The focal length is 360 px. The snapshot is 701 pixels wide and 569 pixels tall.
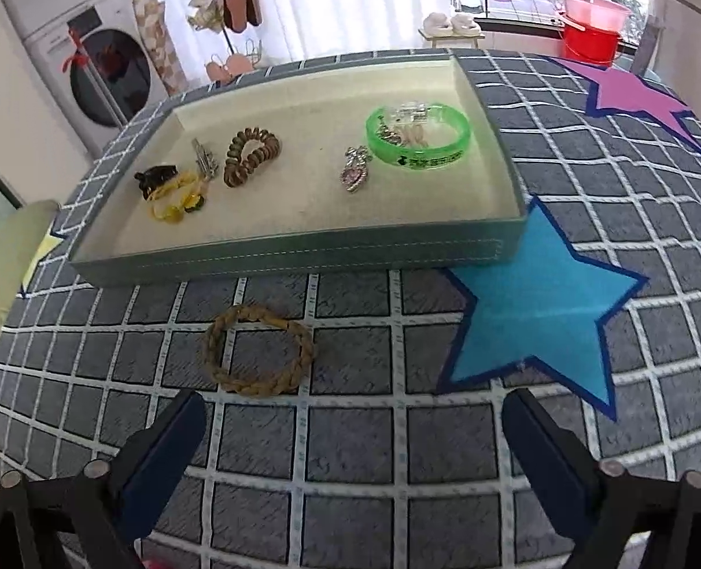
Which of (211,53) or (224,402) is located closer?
(224,402)

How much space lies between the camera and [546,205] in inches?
7.56

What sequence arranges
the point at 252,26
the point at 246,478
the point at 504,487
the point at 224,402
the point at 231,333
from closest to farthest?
the point at 504,487 < the point at 246,478 < the point at 224,402 < the point at 231,333 < the point at 252,26

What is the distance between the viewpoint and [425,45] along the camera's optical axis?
4.459 feet

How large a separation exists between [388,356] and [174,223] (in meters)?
0.183

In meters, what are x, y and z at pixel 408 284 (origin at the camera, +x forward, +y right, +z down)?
(0.178, 0.029, 0.000)

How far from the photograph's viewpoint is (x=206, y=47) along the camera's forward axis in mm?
1516

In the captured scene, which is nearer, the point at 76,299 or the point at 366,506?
the point at 366,506

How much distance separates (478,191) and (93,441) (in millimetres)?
279

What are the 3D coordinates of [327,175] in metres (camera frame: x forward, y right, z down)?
(0.233, -0.015, -0.074)

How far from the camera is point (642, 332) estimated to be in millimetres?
137

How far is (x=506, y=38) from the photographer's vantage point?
1.412 metres

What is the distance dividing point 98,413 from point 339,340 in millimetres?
157

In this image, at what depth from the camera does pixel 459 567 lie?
101 millimetres

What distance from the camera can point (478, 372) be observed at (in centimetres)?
14.7

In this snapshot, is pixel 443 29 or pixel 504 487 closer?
pixel 504 487

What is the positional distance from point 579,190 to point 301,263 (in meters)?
0.184

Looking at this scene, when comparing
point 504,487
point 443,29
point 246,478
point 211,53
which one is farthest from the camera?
point 211,53

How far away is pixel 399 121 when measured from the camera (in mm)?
247

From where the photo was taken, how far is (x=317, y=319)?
177 millimetres

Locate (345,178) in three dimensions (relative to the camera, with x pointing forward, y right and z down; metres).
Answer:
(0.222, -0.004, -0.068)

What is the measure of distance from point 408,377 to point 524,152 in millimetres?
182

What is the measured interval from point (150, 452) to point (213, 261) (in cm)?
13.0
